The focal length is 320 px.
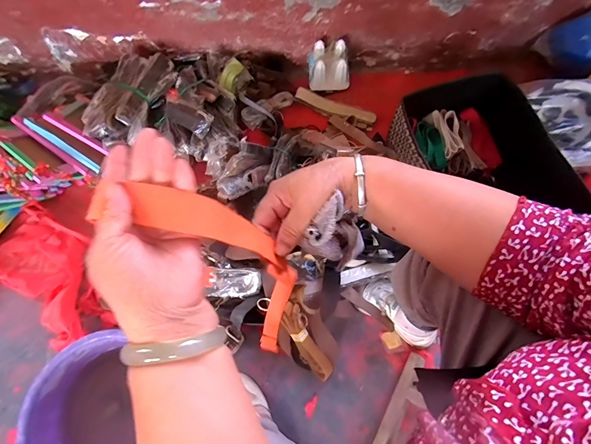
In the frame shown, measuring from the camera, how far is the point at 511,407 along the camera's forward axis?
0.688 ft

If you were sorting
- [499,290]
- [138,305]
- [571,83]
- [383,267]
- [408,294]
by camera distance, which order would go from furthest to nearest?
[571,83] > [383,267] > [408,294] > [499,290] > [138,305]

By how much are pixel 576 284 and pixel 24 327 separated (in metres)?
1.090

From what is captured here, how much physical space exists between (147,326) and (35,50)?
1217mm

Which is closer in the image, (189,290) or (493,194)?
(189,290)

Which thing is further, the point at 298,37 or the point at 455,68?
the point at 455,68

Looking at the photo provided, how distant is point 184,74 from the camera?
940 mm

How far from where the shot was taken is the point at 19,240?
871 millimetres

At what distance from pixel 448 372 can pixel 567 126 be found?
82.5 cm

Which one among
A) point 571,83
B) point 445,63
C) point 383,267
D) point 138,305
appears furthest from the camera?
point 445,63

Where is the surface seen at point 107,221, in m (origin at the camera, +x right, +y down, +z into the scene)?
(-0.135, 0.000, 0.232)

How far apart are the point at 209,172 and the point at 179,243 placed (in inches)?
18.47

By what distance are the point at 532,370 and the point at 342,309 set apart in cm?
47.4

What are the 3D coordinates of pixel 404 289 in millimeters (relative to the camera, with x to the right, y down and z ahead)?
(205, 127, 609)

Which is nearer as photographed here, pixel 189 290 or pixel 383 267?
pixel 189 290

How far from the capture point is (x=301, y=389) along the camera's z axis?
73.0 centimetres

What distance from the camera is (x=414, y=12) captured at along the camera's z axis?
0.924 meters

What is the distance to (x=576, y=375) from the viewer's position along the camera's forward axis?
21.7cm

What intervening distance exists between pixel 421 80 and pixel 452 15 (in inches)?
7.28

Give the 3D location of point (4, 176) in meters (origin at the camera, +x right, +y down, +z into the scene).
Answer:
(-0.694, -0.109, 0.772)

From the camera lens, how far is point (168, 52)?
1016mm

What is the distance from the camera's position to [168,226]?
0.793 ft

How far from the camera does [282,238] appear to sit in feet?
1.033
